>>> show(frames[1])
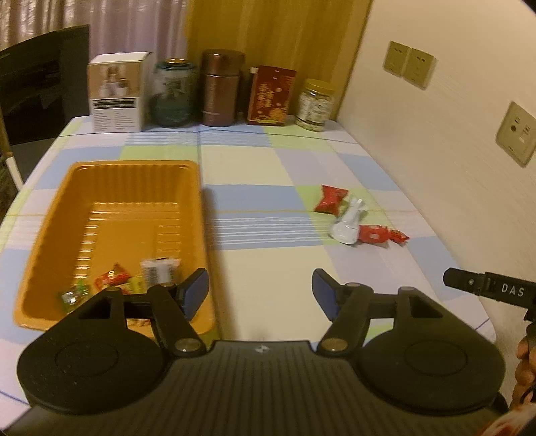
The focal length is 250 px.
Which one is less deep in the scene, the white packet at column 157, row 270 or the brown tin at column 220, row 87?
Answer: white packet
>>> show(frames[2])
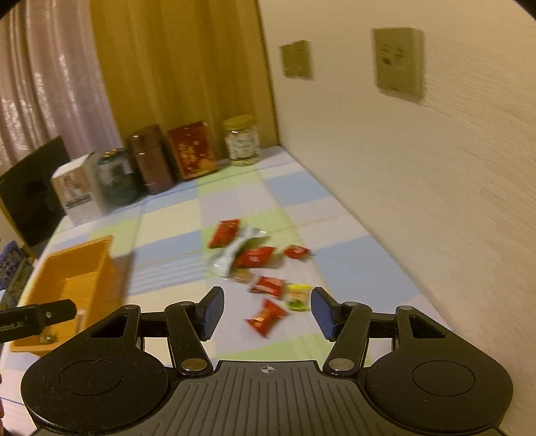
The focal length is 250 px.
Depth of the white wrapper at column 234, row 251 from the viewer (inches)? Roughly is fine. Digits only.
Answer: 16
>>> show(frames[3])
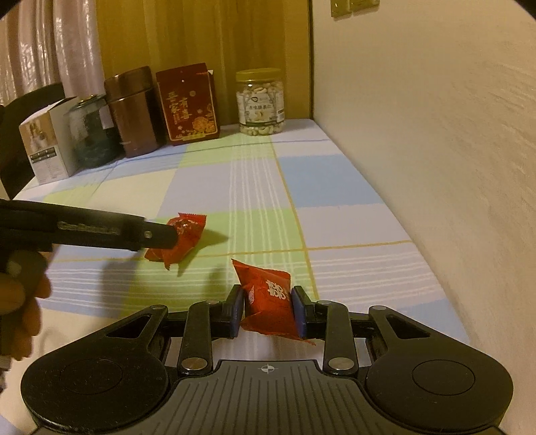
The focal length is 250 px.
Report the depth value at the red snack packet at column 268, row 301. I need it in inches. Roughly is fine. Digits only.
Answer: 5
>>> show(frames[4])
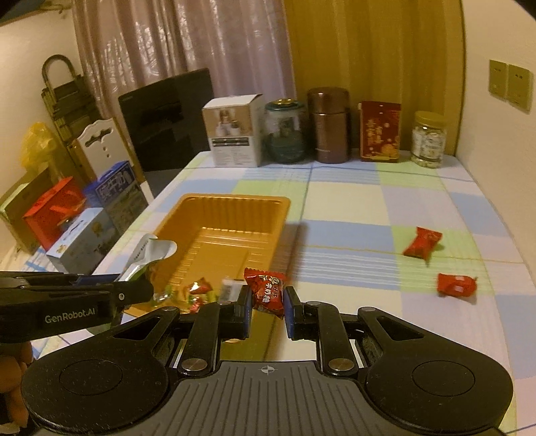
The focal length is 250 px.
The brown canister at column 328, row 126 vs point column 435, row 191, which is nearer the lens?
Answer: point column 435, row 191
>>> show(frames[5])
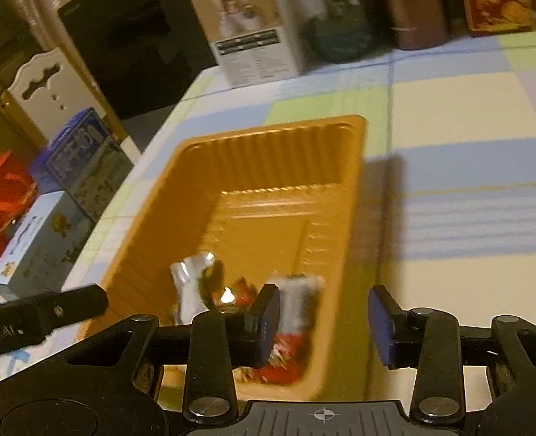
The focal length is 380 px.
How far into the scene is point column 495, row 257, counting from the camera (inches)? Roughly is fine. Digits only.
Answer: 11
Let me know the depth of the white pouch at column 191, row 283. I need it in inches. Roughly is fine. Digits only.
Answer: 14
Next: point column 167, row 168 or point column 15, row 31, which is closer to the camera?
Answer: point column 167, row 168
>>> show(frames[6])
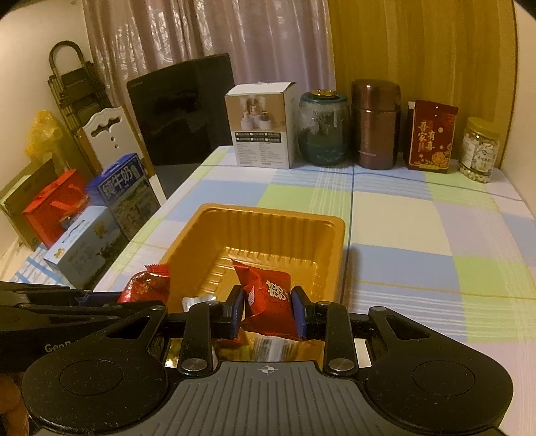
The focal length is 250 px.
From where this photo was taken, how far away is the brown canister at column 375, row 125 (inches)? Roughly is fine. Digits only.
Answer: 18
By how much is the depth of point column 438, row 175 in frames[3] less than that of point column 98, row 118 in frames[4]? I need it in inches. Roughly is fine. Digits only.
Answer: 61
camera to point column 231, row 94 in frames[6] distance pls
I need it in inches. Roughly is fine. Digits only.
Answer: 19
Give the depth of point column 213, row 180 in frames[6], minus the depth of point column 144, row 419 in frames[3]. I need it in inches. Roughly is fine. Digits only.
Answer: 21
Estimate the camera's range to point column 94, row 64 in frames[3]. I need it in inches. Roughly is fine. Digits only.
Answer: 16
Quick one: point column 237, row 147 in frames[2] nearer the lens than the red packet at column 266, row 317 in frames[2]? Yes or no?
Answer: no
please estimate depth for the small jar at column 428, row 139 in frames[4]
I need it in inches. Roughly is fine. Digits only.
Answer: 21
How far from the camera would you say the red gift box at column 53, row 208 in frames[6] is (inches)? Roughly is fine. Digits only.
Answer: 31
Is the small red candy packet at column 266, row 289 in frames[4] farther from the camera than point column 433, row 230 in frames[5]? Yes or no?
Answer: no
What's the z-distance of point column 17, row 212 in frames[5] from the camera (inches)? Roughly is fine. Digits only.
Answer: 38
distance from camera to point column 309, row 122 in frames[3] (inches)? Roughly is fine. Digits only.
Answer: 22
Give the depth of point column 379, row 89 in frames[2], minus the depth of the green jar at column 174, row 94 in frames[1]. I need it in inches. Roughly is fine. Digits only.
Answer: -10
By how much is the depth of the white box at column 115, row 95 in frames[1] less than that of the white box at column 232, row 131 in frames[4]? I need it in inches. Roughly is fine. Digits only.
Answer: 6
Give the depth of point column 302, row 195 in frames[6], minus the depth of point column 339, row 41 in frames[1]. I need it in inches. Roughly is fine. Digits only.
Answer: -5
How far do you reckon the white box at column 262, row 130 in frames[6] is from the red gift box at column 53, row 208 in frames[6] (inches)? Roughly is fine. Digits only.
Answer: 38
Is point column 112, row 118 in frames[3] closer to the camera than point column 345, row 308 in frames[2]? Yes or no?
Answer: no
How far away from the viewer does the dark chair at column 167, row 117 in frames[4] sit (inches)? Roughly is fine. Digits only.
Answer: 33
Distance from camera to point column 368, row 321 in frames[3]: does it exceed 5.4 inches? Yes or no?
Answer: no
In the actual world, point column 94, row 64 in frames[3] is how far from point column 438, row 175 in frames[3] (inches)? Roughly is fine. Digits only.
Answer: 29
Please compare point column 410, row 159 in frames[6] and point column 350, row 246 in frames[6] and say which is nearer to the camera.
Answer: point column 350, row 246 in frames[6]
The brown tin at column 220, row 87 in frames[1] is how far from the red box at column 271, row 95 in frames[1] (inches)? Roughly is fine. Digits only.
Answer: 5
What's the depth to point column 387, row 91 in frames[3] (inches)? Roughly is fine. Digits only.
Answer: 10
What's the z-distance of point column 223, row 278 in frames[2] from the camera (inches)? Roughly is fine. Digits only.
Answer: 16
